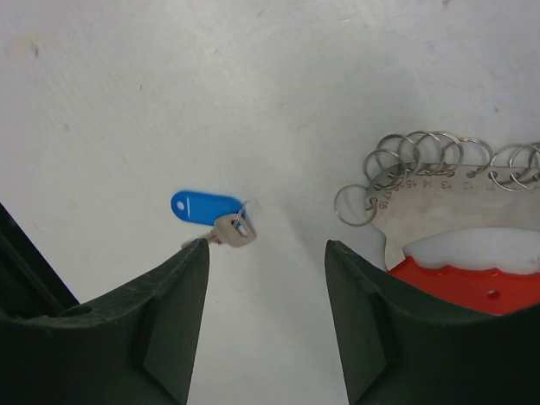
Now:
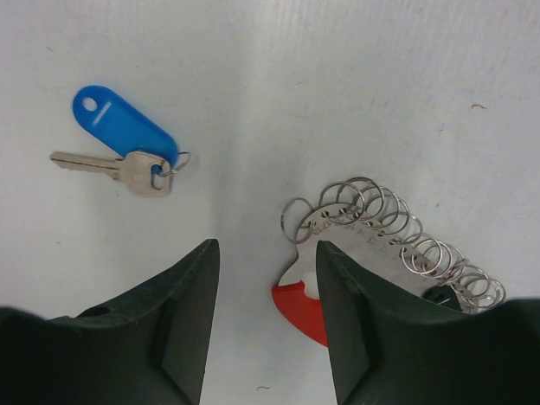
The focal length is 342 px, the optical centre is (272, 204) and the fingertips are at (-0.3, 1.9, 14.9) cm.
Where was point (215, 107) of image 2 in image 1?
[244, 161]
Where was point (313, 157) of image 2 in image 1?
[334, 148]
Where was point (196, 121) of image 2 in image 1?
[239, 177]
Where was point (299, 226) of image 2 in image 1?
[365, 208]
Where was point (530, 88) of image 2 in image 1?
out of view
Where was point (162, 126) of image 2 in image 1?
[223, 194]
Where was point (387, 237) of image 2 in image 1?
[460, 173]
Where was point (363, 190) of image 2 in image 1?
[400, 146]
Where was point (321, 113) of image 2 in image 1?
[313, 113]
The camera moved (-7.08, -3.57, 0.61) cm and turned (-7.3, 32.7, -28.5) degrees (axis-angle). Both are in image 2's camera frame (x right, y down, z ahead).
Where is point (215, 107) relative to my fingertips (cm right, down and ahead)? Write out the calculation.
Same point in image 1: (244, 161)
Lens distortion: small
Corrected for the turn = (244, 161) rotated by (7.3, -32.7, 28.5) degrees = (63, 34)
Shift in x = 63 - 215 = -152 px
Pixels from centre = 63 - 272 = -209 px
Depth = (focal length * move right - pixels from centre * move ahead) / shift = (342 * (-7.08) - (-209) * 0.61) / (-152) = (-2421.36 - (-127.49)) / (-152) = -2293.87 / (-152) = 15.1 cm
Right of the camera = (x - centre x) * depth / focal length = (215 - 272) * 15.1 / 342 = -2.5 cm
Down from the camera = (y - centre y) * depth / focal length = (107 - 204) * 15.1 / 342 = -4.3 cm
Offset = (right, down, depth) - fingertips = (-2.5, -4.3, 15.1) - (-0.3, 1.9, 14.9) = (-2.2, -6.2, 0.2) cm
Between the fingers? no
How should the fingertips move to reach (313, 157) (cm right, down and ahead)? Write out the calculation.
Same point in image 1: (334, 148)
Lens distortion: small
Corrected for the turn = (334, 148) rotated by (7.3, -32.7, 28.5) degrees = (172, 88)
Shift in x = 172 - 313 = -141 px
Pixels from centre = 172 - 272 = -100 px
Depth = (focal length * move right - pixels from centre * move ahead) / shift = (342 * (-7.08) - (-100) * 0.61) / (-141) = (-2421.36 - (-61)) / (-141) = -2360.36 / (-141) = 16.7 cm
Right of the camera = (x - centre x) * depth / focal length = (313 - 272) * 16.7 / 342 = 2.0 cm
Down from the camera = (y - centre y) * depth / focal length = (157 - 204) * 16.7 / 342 = -2.3 cm
Offset = (right, down, depth) - fingertips = (2.0, -2.3, 16.7) - (-0.3, 1.9, 14.9) = (2.3, -4.2, 1.8) cm
Between the fingers? no
